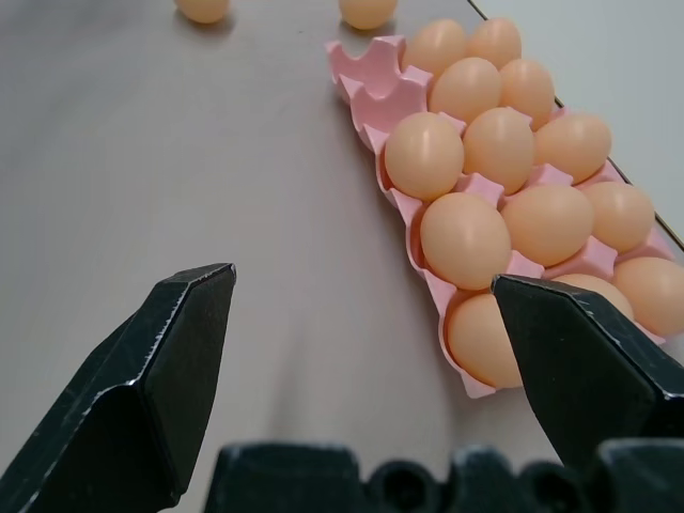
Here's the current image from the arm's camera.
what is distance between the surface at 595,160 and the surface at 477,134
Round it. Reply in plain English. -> The 3D distance between the surface at 595,160 and the surface at 477,134 comes to 7 centimetres.
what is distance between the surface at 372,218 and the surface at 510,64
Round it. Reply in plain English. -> The 3D distance between the surface at 372,218 and the surface at 510,64 comes to 13 centimetres.
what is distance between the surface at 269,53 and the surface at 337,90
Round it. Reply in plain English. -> The 3D distance between the surface at 269,53 and the surface at 337,90 comes to 6 centimetres.
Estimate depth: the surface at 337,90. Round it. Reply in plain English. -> The z-distance from the camera to the surface at 337,90 is 29 centimetres.
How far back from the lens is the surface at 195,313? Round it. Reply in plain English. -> The distance between the camera and the surface at 195,313 comes out to 7 centimetres.
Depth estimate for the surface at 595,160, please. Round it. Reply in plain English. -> The distance between the camera and the surface at 595,160 comes out to 23 centimetres.
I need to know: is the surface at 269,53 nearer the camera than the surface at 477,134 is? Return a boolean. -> false
